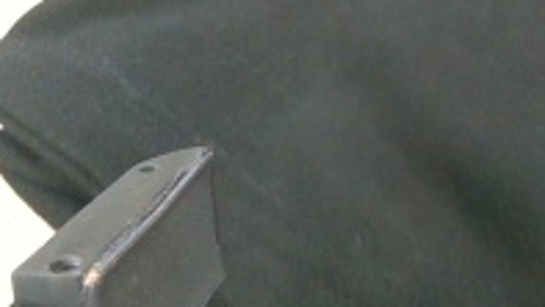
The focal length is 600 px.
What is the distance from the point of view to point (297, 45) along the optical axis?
14.8 centimetres

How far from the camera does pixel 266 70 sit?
151 millimetres

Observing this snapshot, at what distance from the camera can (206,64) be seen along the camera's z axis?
0.490 ft

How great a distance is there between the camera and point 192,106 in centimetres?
14.1

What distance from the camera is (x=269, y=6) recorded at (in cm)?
15.7

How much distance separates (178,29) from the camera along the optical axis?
0.522 ft

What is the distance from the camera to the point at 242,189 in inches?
4.78

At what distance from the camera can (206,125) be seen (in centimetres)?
13.6
